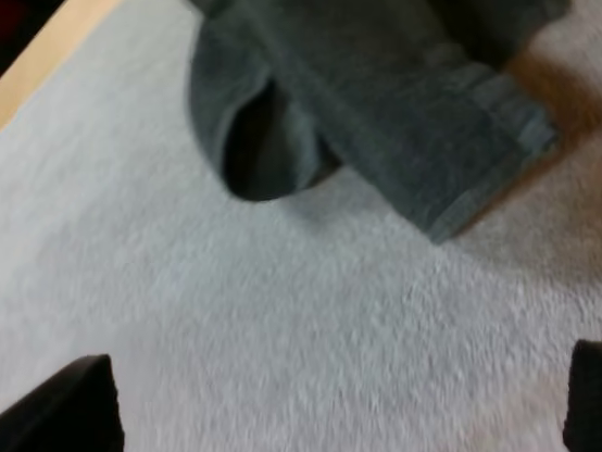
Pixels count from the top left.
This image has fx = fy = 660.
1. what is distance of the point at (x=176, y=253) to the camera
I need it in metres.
It's about 0.411 m away.
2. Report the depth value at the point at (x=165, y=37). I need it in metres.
Approximately 0.457 m.
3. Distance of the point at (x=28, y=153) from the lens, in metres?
It's about 0.570 m away.
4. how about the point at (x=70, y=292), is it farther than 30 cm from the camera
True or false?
True
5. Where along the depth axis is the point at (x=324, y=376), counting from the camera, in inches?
That's 12.5 in.
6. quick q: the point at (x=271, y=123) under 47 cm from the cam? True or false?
True
